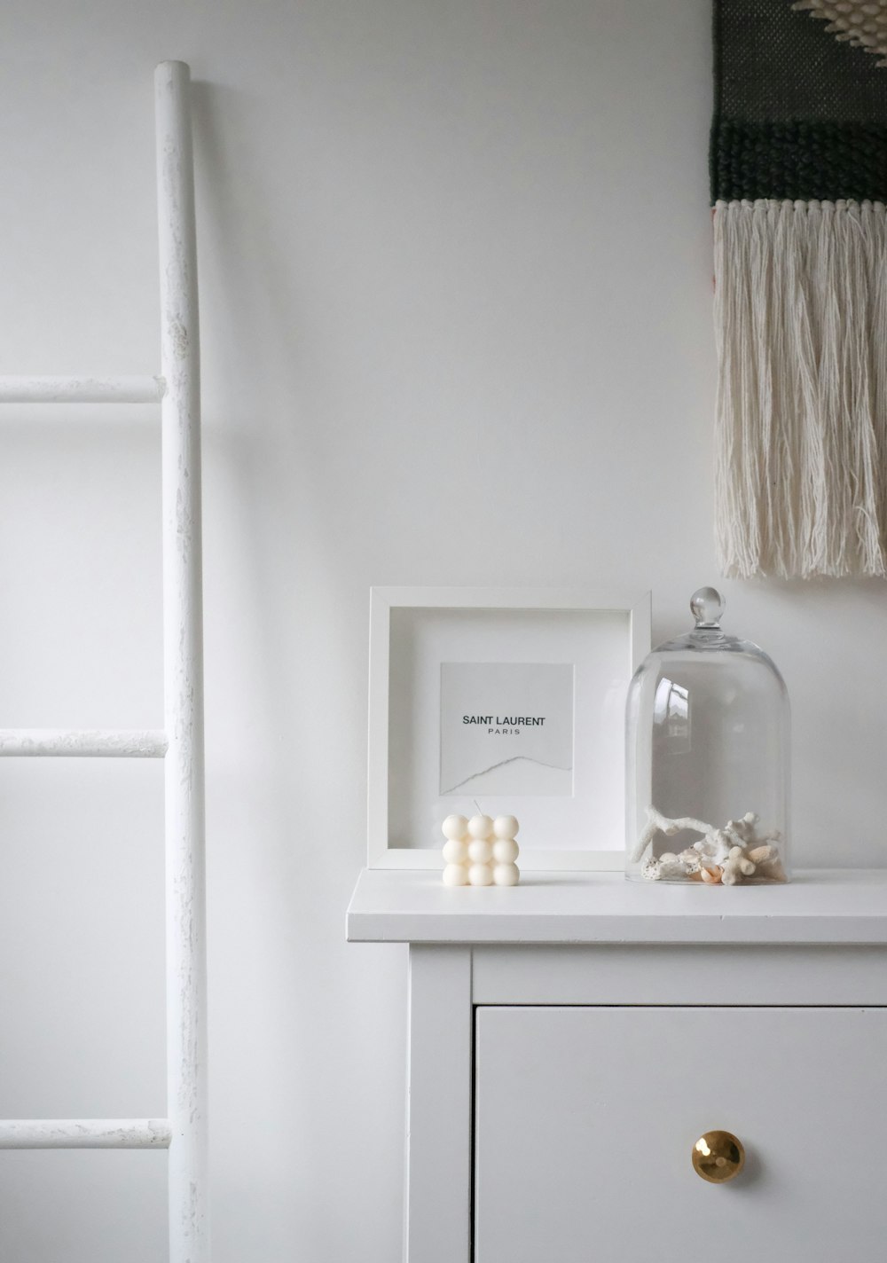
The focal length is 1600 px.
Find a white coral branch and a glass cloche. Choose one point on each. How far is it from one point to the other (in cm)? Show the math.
White coral branch: at (665, 828), depth ≈ 134.8 cm
Glass cloche: at (707, 759), depth ≈ 138.7 cm
Offset across the image ≈ 6.9 cm
Depth offset = 138.7 - 134.8 = 3.9 cm
Distance = sqrt(offset across the image^2 + depth offset^2) = sqrt(6.9^2 + 3.9^2) = 7.9 cm
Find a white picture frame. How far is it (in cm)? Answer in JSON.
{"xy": [499, 640], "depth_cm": 144.9}
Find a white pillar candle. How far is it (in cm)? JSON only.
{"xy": [481, 851], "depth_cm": 131.7}
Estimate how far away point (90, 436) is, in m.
1.477
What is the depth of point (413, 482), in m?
1.479
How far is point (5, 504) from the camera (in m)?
1.479
